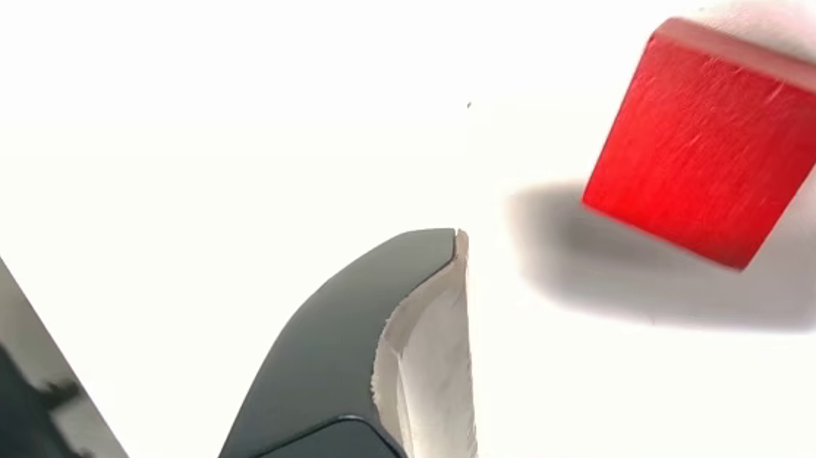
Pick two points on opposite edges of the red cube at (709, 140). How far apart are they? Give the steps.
Physical size ≈ 4.2 cm
Endpoints: (622, 103), (804, 180)
Size in pixels = sqrt((804 - 622)^2 + (180 - 103)^2) = 198 px
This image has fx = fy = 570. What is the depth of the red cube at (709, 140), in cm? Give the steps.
Distance = focal length * physical size / size in pixels = 570 * 4.2 / 198 = 12.1 cm
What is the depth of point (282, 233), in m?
0.239
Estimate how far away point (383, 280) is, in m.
0.097
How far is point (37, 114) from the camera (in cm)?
26.5
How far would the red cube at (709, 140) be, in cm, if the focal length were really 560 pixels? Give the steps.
Distance = focal length * physical size / size in pixels = 560 * 4.2 / 198 = 11.9 cm
